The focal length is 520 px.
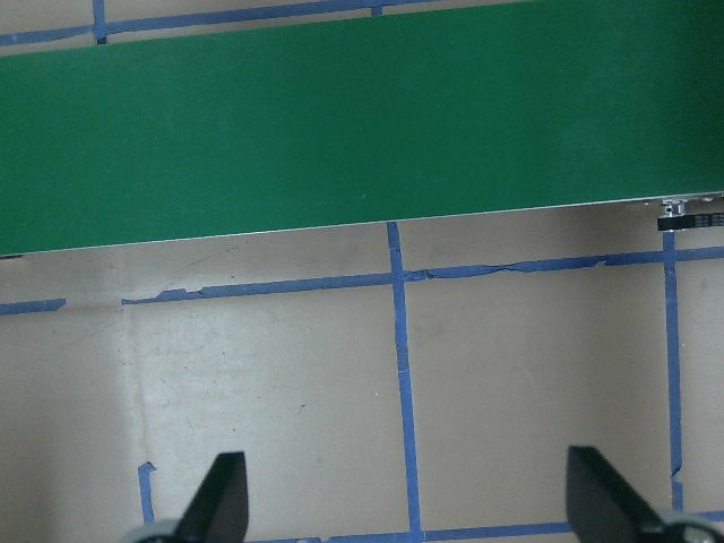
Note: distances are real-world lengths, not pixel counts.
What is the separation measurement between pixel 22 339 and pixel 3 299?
4.2cm

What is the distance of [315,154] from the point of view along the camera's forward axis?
0.395 metres

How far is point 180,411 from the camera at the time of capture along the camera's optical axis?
1.614 ft

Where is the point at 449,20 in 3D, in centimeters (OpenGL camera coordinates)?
(6.1, 18.4, -38.6)

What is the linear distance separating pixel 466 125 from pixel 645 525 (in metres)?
0.325

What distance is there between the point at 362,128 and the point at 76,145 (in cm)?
22.1

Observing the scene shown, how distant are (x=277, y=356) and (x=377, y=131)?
22.5cm

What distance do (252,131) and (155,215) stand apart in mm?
99

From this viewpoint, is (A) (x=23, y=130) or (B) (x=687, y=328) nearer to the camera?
(A) (x=23, y=130)

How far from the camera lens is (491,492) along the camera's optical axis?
48.8cm

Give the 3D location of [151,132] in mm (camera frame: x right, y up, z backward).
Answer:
(-165, 105, -400)

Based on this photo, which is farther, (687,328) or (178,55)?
(687,328)

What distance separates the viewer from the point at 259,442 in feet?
1.614

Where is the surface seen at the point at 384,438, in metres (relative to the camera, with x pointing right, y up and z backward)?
(0.016, -0.156, -0.488)

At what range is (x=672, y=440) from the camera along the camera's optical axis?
1.573 feet

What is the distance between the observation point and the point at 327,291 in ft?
1.574

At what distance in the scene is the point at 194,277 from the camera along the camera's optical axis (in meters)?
0.483

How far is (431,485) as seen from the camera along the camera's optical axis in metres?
0.490

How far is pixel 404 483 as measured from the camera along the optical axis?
1.609 feet

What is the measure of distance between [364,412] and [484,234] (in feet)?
0.647

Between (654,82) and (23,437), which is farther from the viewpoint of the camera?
(23,437)
